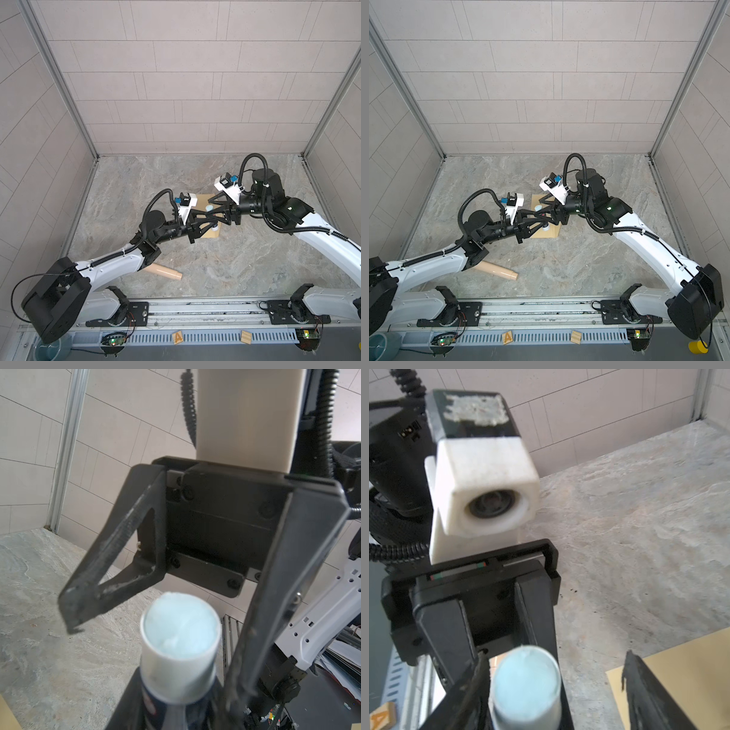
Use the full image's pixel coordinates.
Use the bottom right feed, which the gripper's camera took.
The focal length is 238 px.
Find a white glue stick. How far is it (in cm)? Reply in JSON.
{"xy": [526, 687], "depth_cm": 7.4}
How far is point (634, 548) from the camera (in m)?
0.459
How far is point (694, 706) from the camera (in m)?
0.298
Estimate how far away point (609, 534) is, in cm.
49.6
